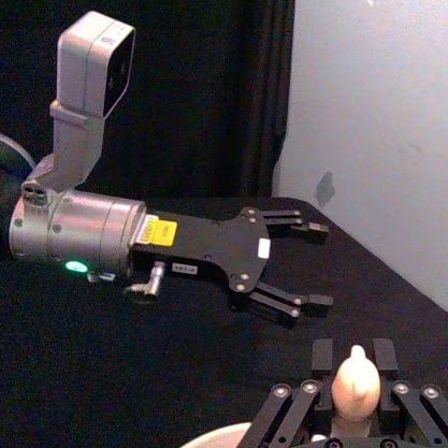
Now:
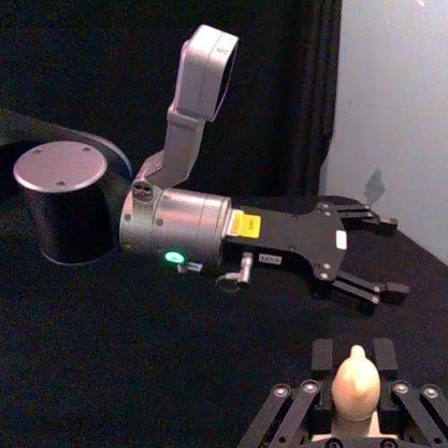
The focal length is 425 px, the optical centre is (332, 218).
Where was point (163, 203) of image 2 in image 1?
[63, 207]
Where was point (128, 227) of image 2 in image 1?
[19, 233]
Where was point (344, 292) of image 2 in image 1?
[262, 305]
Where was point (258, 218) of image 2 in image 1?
[174, 224]
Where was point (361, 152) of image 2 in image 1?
[312, 153]
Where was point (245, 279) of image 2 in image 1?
[153, 291]
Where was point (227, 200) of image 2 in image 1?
[138, 205]
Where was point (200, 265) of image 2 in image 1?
[112, 275]
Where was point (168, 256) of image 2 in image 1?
[69, 265]
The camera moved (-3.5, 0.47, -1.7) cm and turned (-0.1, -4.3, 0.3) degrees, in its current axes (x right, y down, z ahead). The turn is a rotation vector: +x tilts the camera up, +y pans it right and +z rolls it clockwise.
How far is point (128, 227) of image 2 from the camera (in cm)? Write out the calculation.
In image 1: (19, 233)
Lens distortion: too large to triangulate
Estimated depth ≈ 30.7 cm
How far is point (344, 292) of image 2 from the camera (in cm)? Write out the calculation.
In image 1: (262, 305)
Lens distortion: small
Corrected for the turn = (262, 305) rotated by (0.1, 4.3, -0.3) degrees = (295, 304)
Disparity in x = 295 − 344 = -49 px
Pixels from centre = 295 − 332 = -37 px
Depth = (focal length × move right − pixels from centre × move ahead) / disparity = (425 × (-3.5) − (-37) × (-1.7)) / (-49) = (-1487.5 − 62.9) / (-49) = -1550.4 / (-49) = 31.6 cm
